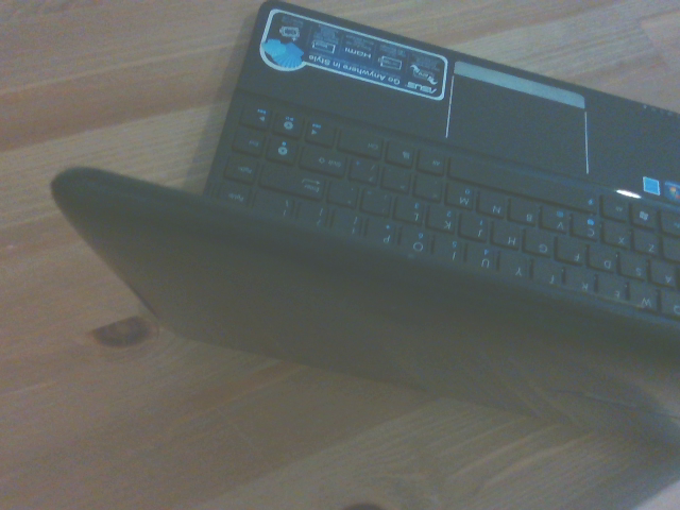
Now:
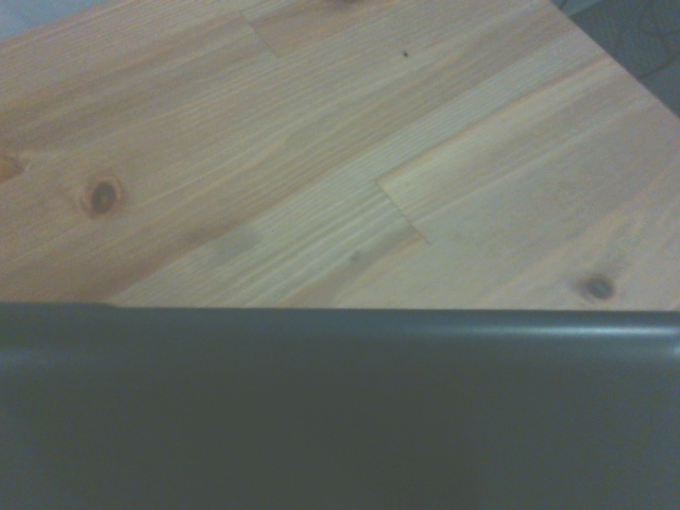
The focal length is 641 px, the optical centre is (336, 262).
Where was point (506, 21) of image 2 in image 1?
out of view
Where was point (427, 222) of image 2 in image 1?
[677, 60]
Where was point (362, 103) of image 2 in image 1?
out of view
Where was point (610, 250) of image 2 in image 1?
out of view
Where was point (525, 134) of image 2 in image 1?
out of view
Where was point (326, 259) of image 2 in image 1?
[606, 64]
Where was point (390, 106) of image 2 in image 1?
out of view
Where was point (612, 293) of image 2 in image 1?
out of view
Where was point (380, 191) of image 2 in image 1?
[645, 31]
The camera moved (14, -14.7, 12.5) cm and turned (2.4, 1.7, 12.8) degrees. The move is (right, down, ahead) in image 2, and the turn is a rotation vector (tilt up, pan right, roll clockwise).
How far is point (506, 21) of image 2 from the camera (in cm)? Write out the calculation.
In image 1: out of view, so can't triangulate
Estimated depth ≈ 41.6 cm
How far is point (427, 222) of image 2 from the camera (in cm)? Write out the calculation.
In image 1: (677, 60)
Lens distortion: small
Corrected for the turn = (677, 60) rotated by (-2.4, -1.7, -12.8) degrees = (600, 25)
Disparity in y = 25 − 222 = -197 px
Pixels from centre = 25 − 262 = -237 px
Depth = (focal length × move down − pixels from centre × move ahead) / disparity = (641 × (-14.7) − (-237) × 12.5) / (-197) = (-9422.7 − (-2962.5)) / (-197) = -6460.2 / (-197) = 32.8 cm
